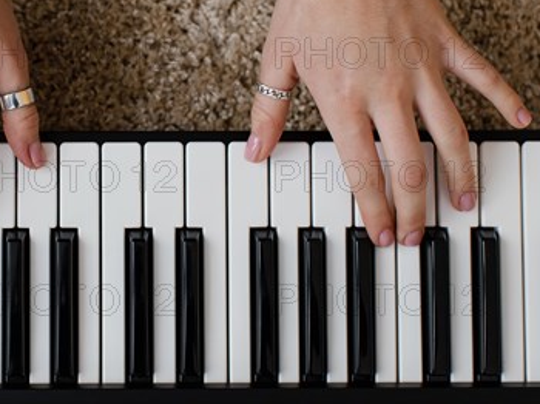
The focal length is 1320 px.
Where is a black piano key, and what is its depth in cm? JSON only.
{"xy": [16, 307], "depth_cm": 72.7}
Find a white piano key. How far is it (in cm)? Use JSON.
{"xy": [335, 250], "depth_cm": 73.5}
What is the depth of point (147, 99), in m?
0.820
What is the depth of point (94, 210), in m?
0.736
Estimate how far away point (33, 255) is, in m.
0.736
